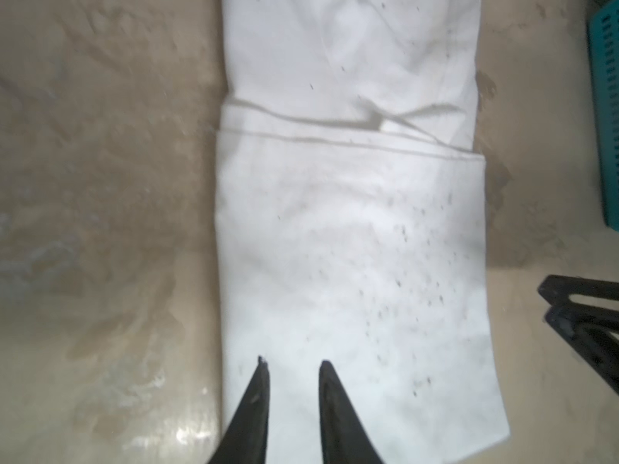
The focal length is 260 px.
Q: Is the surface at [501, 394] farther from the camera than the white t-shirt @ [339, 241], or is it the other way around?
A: I think the surface at [501, 394].
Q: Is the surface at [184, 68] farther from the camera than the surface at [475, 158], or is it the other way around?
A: I think the surface at [475, 158].
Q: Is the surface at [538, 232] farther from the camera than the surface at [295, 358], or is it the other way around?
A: I think the surface at [538, 232].
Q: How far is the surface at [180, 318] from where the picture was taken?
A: 13.5 centimeters.
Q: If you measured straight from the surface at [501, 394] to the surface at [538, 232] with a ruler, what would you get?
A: It comes to 16.6 centimeters.
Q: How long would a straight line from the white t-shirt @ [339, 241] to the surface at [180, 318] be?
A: Just about 9.9 centimeters.
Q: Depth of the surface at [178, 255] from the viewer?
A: Approximately 13.5 centimeters.
